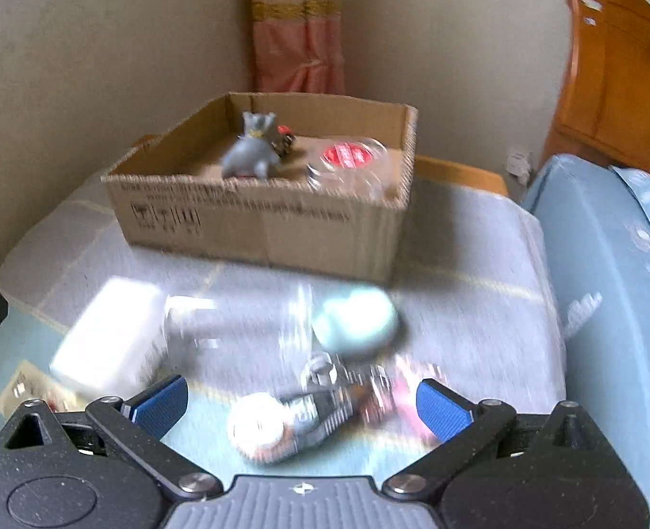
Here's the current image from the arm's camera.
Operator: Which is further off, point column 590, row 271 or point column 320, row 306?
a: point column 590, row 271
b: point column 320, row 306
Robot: a
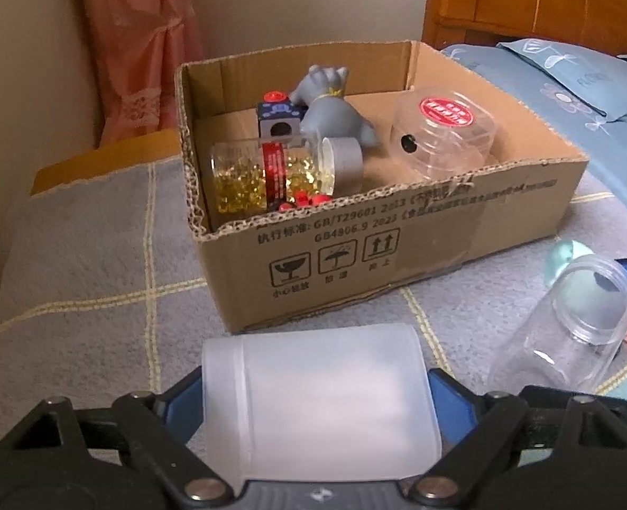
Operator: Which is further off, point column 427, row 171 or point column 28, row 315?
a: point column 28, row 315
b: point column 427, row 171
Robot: b
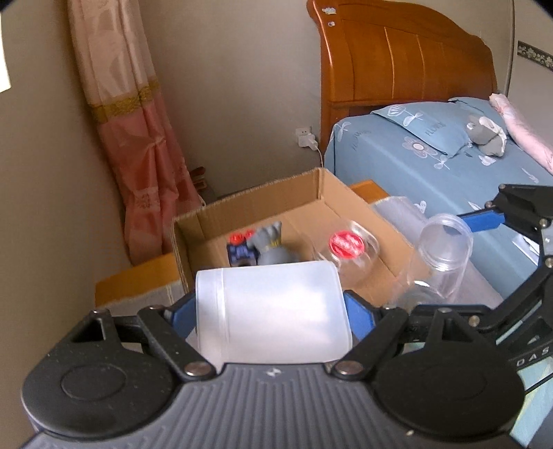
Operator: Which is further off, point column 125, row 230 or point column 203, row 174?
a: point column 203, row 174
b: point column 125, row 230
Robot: a
